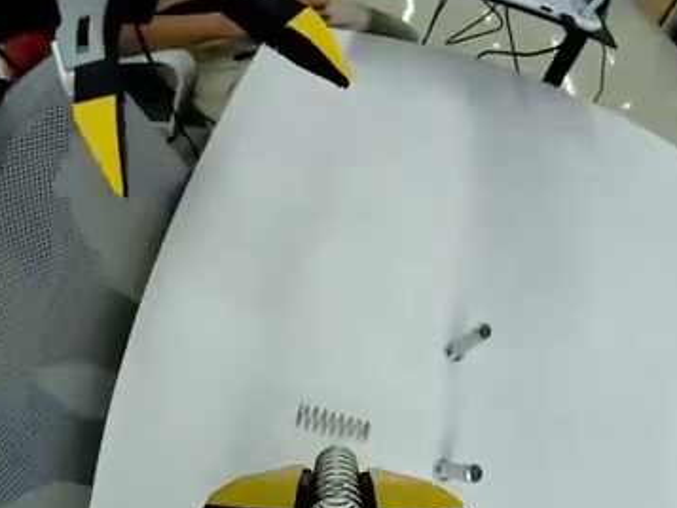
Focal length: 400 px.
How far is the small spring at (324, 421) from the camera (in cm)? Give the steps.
Real size: about 5.3 cm
Edge pixels: (296, 414), (367, 432)
Size in the image = sqrt((367 - 296)^2 + (432 - 414)^2) = 73 px
Depth = focal length * real size / size in the image = 400 * 5.3 / 73 = 29.0 cm
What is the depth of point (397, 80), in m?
0.42
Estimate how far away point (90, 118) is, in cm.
14.1
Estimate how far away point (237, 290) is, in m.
0.31
